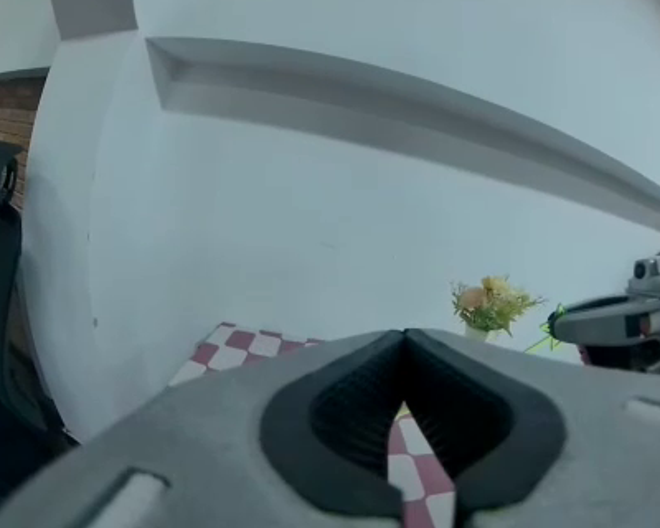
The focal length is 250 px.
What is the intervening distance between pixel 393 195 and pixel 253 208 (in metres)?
0.386

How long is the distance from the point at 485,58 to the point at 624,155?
0.624 m

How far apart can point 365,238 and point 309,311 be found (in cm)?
26.5

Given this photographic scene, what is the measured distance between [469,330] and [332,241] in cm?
41.3

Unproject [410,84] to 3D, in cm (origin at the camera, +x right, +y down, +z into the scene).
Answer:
(16.9, -42.4, 47.2)

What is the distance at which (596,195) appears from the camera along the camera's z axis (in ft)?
1.910

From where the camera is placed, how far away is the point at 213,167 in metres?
0.667

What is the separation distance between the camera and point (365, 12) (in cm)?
39.4

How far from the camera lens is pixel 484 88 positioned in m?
0.412

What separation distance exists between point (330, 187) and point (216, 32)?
0.482 meters

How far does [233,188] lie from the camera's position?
677 millimetres

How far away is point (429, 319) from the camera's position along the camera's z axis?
2.412 feet

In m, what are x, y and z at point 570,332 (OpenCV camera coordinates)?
(0.196, 0.071, 0.151)

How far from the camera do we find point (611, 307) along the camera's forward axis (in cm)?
12.9

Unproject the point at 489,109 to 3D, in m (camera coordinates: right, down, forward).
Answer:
(0.385, -0.385, 0.457)

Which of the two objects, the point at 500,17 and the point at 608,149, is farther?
the point at 608,149

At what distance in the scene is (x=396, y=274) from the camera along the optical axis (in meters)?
0.704

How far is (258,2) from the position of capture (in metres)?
0.408

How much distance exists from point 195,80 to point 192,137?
0.176 meters

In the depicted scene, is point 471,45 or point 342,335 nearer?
point 471,45
